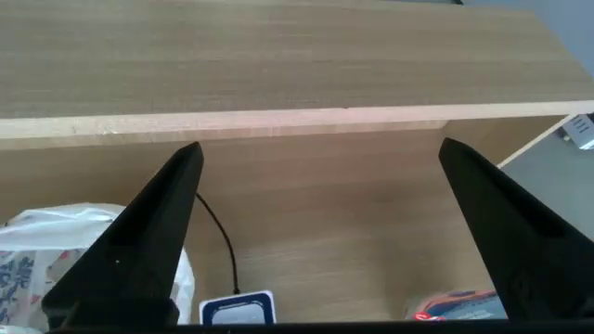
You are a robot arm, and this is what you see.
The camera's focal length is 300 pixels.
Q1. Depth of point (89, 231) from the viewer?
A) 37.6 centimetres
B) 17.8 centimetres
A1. A

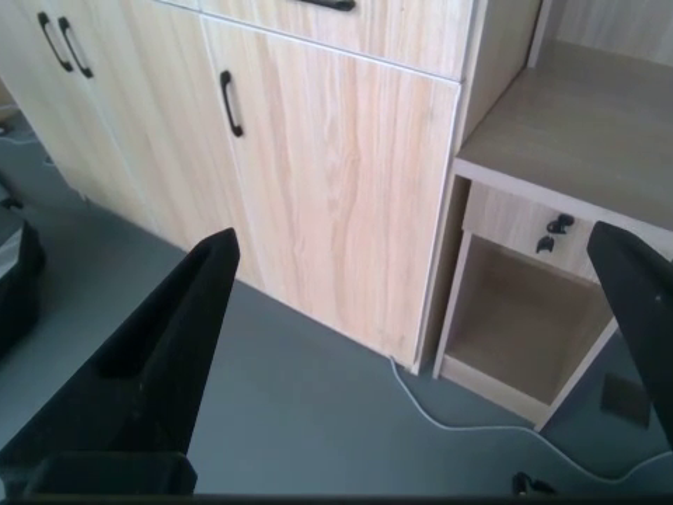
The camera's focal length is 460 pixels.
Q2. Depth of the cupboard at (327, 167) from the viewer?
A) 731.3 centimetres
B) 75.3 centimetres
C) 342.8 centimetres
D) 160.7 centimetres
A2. B

